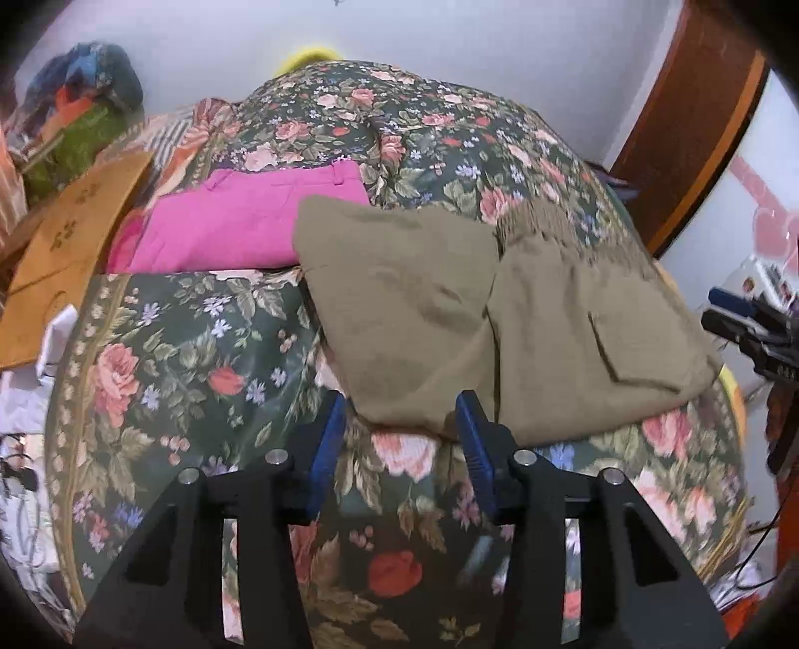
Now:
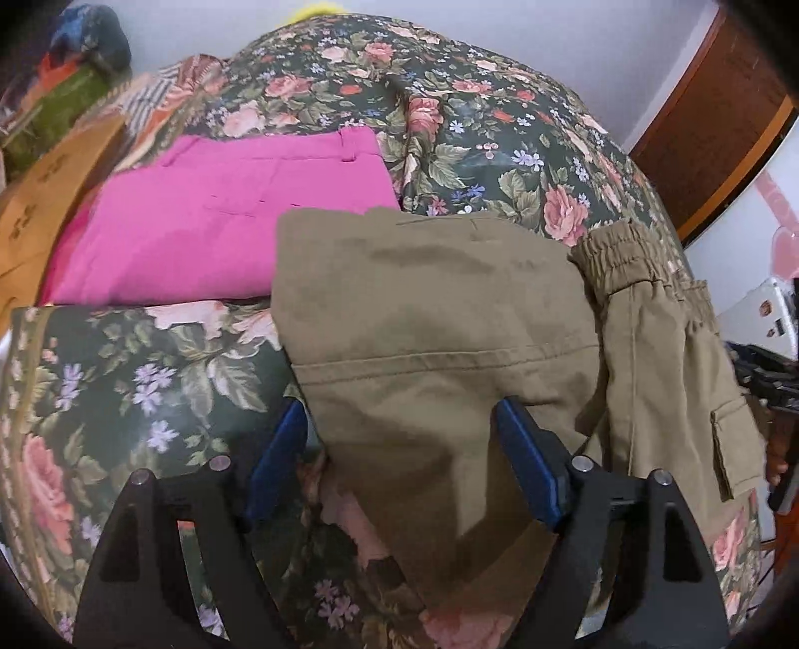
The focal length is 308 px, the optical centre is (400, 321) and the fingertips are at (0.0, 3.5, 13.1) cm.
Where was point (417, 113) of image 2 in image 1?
[385, 147]
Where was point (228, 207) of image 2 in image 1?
[260, 214]
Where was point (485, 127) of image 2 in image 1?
[437, 152]
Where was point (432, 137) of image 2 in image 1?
[396, 163]
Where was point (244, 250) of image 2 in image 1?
[271, 238]
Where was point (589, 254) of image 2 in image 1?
[500, 226]
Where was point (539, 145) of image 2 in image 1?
[478, 159]
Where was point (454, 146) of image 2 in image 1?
[413, 168]
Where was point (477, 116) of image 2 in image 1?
[431, 144]
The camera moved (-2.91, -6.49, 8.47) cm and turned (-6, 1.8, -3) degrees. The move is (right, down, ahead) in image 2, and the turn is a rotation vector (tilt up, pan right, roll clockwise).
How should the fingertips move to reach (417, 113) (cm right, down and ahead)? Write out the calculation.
In image 1: (385, 147)
Lens distortion: too large to triangulate
Estimated depth ≈ 20.8 cm
Right of the camera ≈ 1.4 cm
Down from the camera ≈ -17.0 cm
From the fingertips = (right, down, depth) − fingertips = (1.4, -17.0, 20.8) − (0.0, 3.5, 13.1) = (1.4, -20.5, 7.7) cm
Between the fingers? no
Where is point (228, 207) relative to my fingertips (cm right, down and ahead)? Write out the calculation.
In image 1: (260, 214)
Lens distortion: too large to triangulate
Estimated depth ≈ 15.9 cm
Right of the camera ≈ -10.6 cm
Down from the camera ≈ -7.0 cm
From the fingertips = (right, down, depth) − fingertips = (-10.6, -7.0, 15.9) − (0.0, 3.5, 13.1) = (-10.6, -10.5, 2.8) cm
Between the fingers? no
